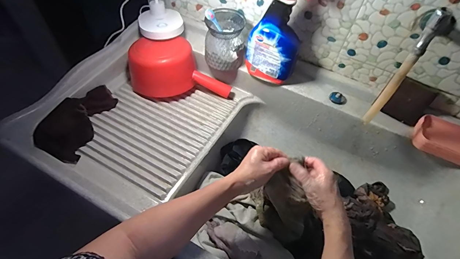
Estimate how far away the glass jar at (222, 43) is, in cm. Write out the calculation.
Edge pixels: (225, 7), (225, 70)
Real span ~ 16.9 cm
Span in the image = 70 - 7 = 63 px
Focal length ~ 270 px
Depth = focal length * real span / span in the image = 270 * 16.9 / 63 = 72.4 cm
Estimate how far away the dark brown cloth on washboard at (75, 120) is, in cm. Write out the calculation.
Edge pixels: (104, 85), (54, 157)
Real span ~ 21.0 cm
Span in the image = sqrt((104 - 54)**2 + (157 - 85)**2) = 88 px
Depth = focal length * real span / span in the image = 270 * 21.0 / 88 = 64.4 cm
